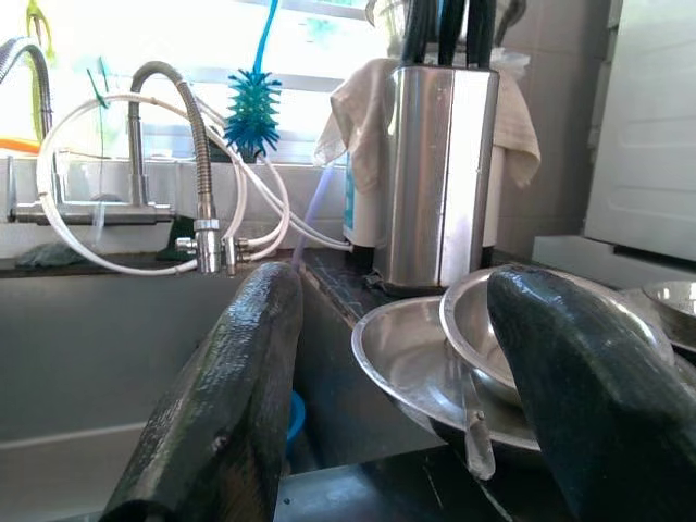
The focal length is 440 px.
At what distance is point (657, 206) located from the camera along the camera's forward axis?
53.8 centimetres

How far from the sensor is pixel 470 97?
430mm

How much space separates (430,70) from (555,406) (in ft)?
1.342

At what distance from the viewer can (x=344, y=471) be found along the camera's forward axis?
20.1 cm

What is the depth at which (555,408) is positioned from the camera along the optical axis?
0.237 feet

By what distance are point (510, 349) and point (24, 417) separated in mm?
653

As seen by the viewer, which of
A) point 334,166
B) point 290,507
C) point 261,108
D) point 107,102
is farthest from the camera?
point 334,166

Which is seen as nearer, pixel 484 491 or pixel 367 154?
pixel 484 491

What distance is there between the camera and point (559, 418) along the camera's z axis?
0.233 feet

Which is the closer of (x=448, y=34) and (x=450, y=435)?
(x=450, y=435)

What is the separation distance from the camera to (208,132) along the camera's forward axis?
1.698 feet

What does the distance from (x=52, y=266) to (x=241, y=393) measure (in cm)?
57.6

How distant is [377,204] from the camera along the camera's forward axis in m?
0.538

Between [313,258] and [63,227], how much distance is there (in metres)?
0.298

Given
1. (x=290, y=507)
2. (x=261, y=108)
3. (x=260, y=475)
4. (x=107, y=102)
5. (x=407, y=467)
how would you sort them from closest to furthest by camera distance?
(x=260, y=475)
(x=290, y=507)
(x=407, y=467)
(x=261, y=108)
(x=107, y=102)

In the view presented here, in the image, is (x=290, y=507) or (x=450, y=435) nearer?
(x=290, y=507)

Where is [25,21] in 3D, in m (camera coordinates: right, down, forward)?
(-0.380, -0.274, 0.523)

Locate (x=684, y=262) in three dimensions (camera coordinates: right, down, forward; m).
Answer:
(0.399, 0.012, 0.515)

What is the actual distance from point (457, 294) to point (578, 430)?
0.224 m

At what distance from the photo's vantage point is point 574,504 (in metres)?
0.070

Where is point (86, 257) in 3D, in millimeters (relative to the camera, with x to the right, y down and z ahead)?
(-301, 5, 506)

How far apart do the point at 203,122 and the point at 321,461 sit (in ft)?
1.229

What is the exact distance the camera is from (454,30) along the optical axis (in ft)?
1.542
